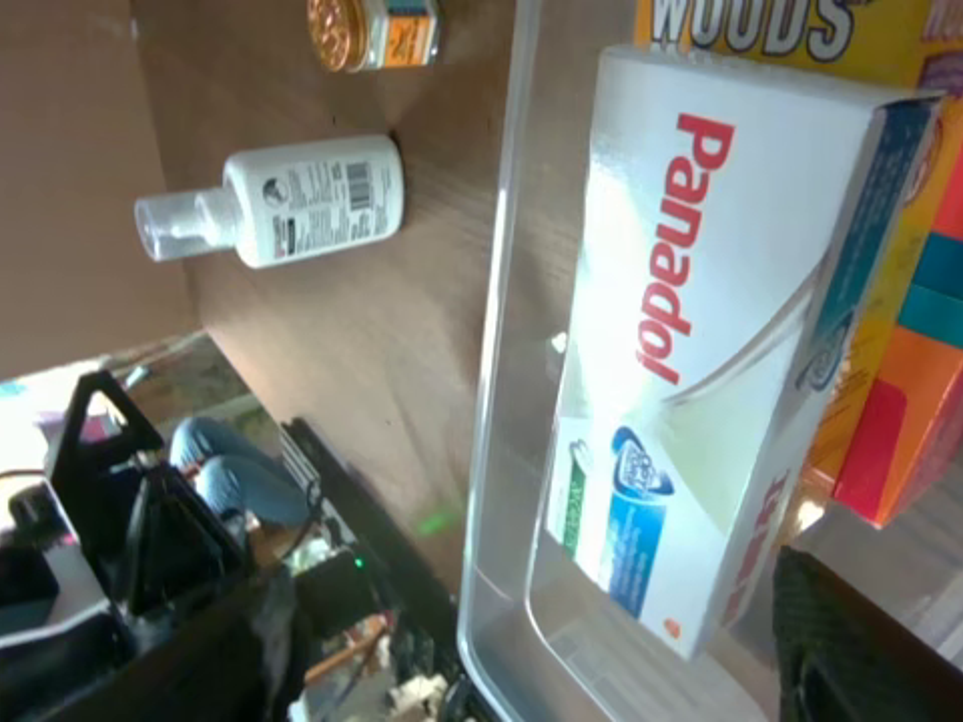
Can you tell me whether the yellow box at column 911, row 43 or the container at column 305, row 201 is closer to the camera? The yellow box
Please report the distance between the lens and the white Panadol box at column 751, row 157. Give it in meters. 0.097 meters
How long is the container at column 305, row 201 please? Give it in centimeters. 14.0 centimeters
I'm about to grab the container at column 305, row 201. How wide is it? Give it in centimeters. 5.8 centimeters
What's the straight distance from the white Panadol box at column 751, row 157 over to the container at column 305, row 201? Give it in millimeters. 298 millimeters
